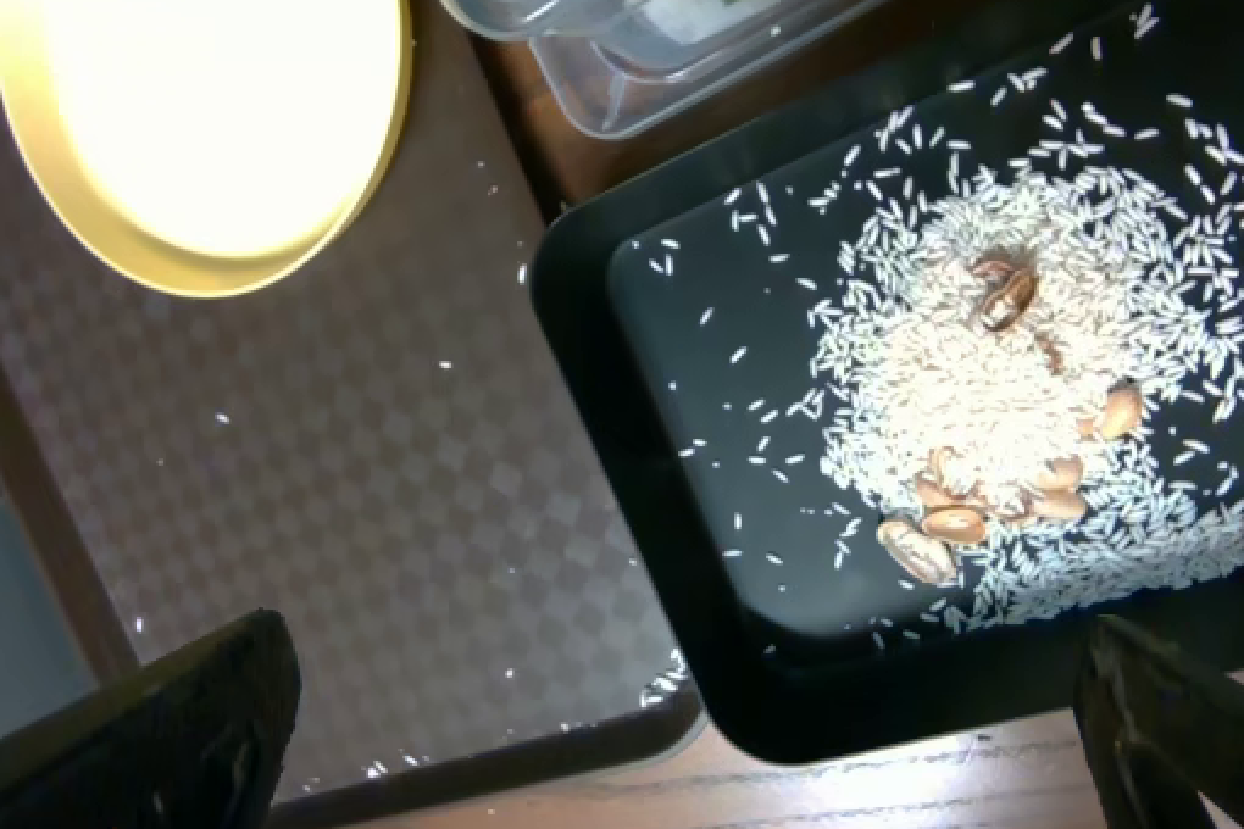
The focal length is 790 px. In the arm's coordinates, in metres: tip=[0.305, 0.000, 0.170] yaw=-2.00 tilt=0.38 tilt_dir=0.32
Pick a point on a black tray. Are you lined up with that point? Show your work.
Black tray: at (820, 700)
Where the gripper would land: (821, 422)
Gap right in the picture ≈ 0.003 m
Gap up in the picture ≈ -0.096 m
Picture right, in the arm's axes = (cos(yaw), sin(yaw)) = (cos(-2.00), sin(-2.00)) = (-0.416, -0.909)
Picture up, in the arm's axes = (-sin(yaw), cos(yaw)) = (0.909, -0.416)
Move = gap right × picture right + gap up × picture up = 0.003 × (-0.416, -0.909) + (-0.096) × (0.909, -0.416) = (-0.089, 0.037) m
Target = tip + move = (0.305, 0.000) + (-0.089, 0.037) = (0.216, 0.037) m
Distance to move = √((-0.089)² + 0.037²) = 0.096 m
Lined up (within 0.02 m)? 0.096 ≥ 0.02, so no
